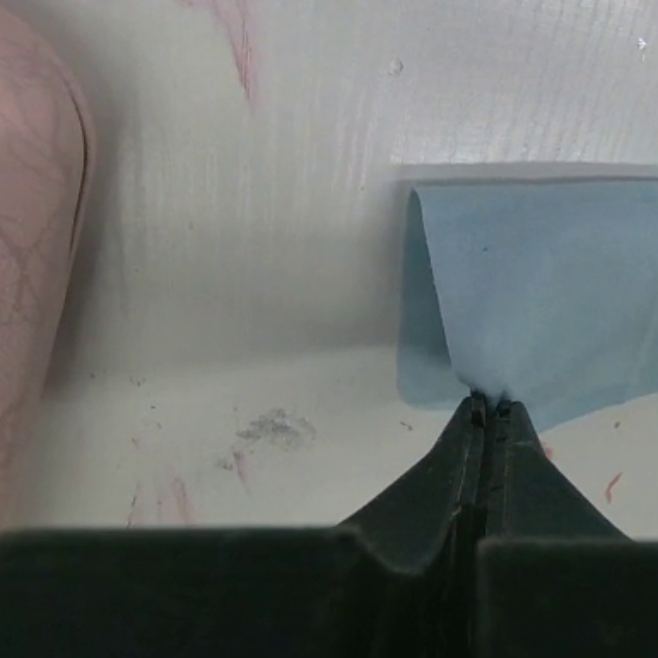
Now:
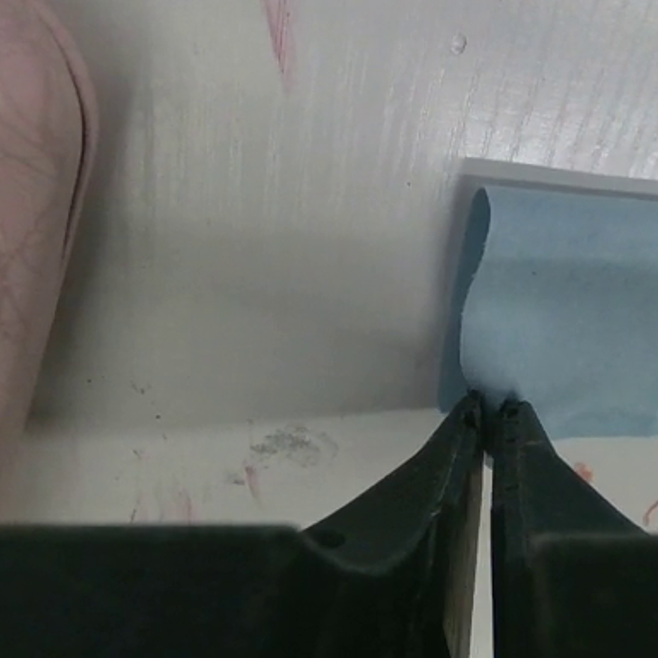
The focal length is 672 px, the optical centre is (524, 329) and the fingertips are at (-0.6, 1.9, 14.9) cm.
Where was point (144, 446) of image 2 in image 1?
[141, 435]
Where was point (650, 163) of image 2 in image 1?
[572, 160]
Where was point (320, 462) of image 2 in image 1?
[300, 445]
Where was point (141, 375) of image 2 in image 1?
[137, 367]
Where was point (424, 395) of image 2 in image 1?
[388, 380]
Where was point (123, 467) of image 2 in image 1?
[124, 456]
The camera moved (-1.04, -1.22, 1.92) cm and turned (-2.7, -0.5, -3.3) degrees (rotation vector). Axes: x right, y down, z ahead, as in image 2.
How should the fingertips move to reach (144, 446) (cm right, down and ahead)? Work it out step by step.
Match in image 1: (141, 435)
Lens distortion: small
With the camera's turn undone = (141, 435) rotated by (2.7, 0.5, 3.3) degrees = (146, 381)
Disparity in y = 381 − 446 = -65 px
Pixels from centre = 381 − 329 = 52 px
Depth = (focal length × move down − pixels from centre × move ahead) ÷ disparity = (672 × (-1.22) − 52 × 1.92) ÷ (-65) = (-819.84 − 99.84) ÷ (-65) = -919.68 ÷ (-65) = 14.1 cm
Right of the camera = (x − centre x) × depth ÷ focal length = (144 − 524) × 14.1 ÷ 672 = -8.0 cm
Down from the camera = (y − centre y) × depth ÷ focal length = (446 − 329) × 14.1 ÷ 672 = 2.5 cm
Offset = (right, down, depth) − fingertips = (-8.0, 2.5, 14.1) − (-0.6, 1.9, 14.9) = (-7.4, 0.6, -0.8) cm
Would the fingertips close on that exact spot? no
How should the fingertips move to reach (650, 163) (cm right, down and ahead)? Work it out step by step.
Match in image 1: (572, 160)
Lens distortion: small
With the camera's turn undone = (572, 160) rotated by (2.7, 0.5, 3.3) degrees = (589, 129)
Disparity in x = 589 − 650 = -61 px
Pixels from centre = 589 − 524 = 65 px
Depth = (focal length × move right − pixels from centre × move ahead) ÷ disparity = (672 × (-1.04) − 65 × 1.92) ÷ (-61) = (-698.88 − 124.8) ÷ (-61) = -823.68 ÷ (-61) = 13.5 cm
Right of the camera = (x − centre x) × depth ÷ focal length = (650 − 524) × 13.5 ÷ 672 = 2.5 cm
Down from the camera = (y − centre y) × depth ÷ focal length = (163 − 329) × 13.5 ÷ 672 = -3.3 cm
Offset = (right, down, depth) − fingertips = (2.5, -3.3, 13.5) − (-0.6, 1.9, 14.9) = (3.1, -5.2, -1.4) cm
Would the fingertips close on that exact spot? no
